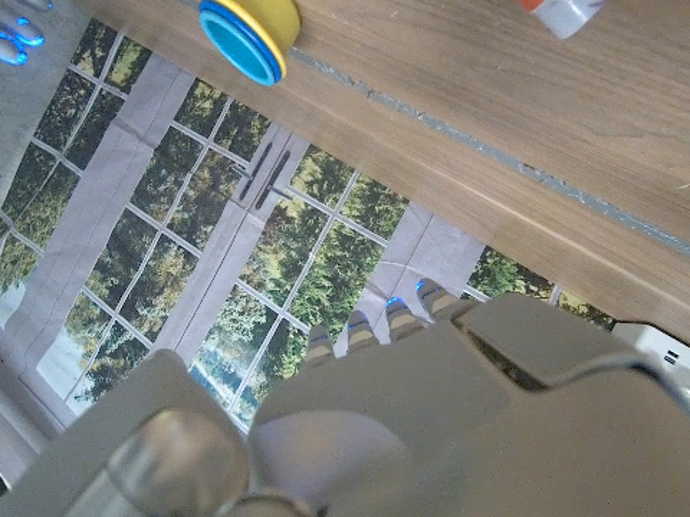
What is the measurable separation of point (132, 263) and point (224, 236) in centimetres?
22.3

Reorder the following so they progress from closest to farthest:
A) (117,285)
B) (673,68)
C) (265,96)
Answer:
(673,68) → (265,96) → (117,285)

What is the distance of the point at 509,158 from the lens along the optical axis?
0.294m

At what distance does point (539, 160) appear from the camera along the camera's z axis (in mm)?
271

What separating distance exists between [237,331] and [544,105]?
56.1cm

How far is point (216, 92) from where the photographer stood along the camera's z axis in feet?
2.355

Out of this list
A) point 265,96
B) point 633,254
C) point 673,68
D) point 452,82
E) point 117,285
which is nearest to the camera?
point 673,68

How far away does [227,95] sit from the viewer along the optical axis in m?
0.705

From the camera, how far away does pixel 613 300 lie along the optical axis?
427 millimetres

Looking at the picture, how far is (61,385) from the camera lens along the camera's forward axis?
688 millimetres

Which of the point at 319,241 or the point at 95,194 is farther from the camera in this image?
the point at 95,194

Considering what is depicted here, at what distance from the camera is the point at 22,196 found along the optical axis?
0.817 m

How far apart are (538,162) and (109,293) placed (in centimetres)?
80.5

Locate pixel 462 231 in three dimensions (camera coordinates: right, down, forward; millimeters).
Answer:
(202, -41, 550)

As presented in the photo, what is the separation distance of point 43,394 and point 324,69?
0.841 metres

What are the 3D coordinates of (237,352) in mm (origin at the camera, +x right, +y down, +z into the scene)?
(-198, 162, 600)

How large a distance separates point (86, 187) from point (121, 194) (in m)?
0.106

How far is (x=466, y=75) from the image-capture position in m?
0.240

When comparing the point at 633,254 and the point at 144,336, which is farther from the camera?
the point at 144,336

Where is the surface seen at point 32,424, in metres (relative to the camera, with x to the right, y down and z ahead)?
(-0.653, 0.320, 0.681)

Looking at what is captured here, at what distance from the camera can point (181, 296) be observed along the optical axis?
2.142 ft

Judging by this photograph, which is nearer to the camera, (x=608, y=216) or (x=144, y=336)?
(x=608, y=216)

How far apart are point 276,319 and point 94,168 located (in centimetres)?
57.7
